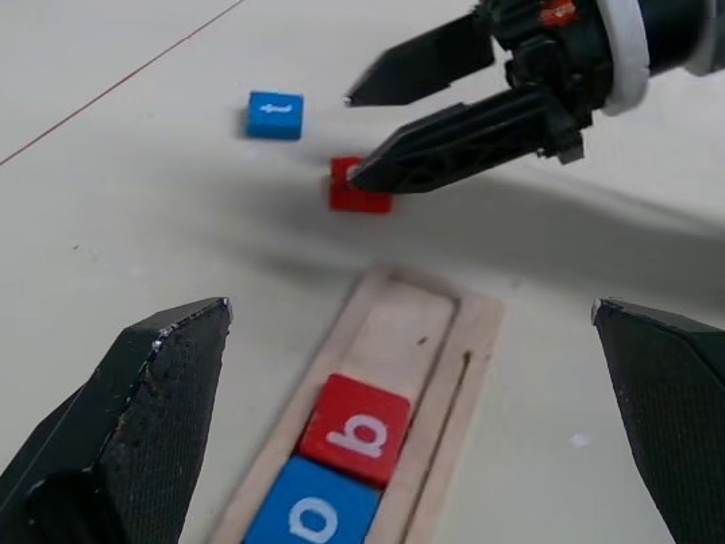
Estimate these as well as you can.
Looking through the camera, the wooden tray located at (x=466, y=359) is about 204 mm away.
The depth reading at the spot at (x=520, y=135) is 185 mm.
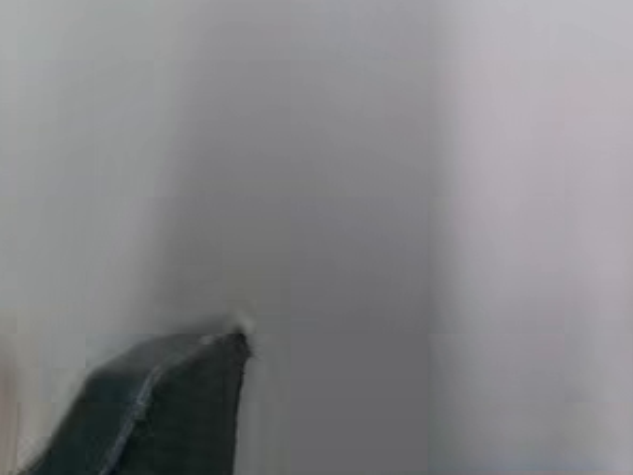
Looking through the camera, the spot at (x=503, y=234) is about 137 mm away.
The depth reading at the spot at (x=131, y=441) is 69 mm.
